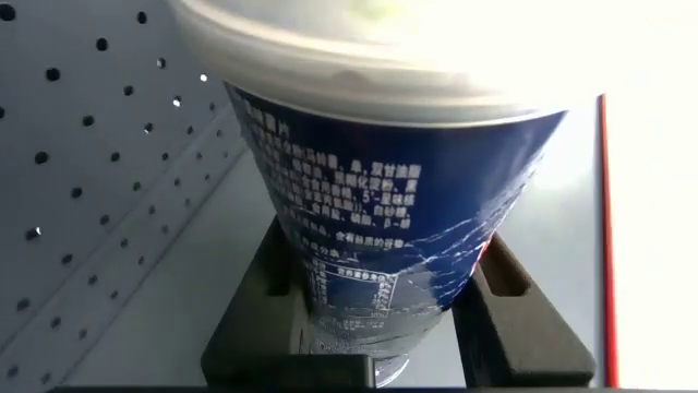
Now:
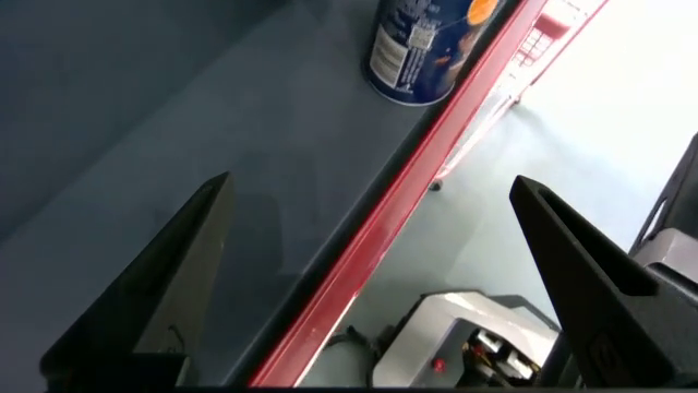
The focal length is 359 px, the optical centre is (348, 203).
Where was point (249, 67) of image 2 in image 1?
out of view
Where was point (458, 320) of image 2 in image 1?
out of view
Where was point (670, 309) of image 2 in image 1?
on the gripper
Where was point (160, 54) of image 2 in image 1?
out of view
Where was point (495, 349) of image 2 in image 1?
out of view
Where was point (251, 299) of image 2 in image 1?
out of view
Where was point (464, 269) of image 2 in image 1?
out of view
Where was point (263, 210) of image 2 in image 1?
out of view
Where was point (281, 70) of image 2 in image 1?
out of view
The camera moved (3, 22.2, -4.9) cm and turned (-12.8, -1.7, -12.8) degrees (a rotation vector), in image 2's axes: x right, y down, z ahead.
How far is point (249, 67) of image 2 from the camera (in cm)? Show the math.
In image 1: out of view, so can't triangulate
Depth by eye: about 24.1 cm
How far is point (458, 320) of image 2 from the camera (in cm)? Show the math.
In image 1: out of view, so can't triangulate
Depth by eye: about 92.1 cm
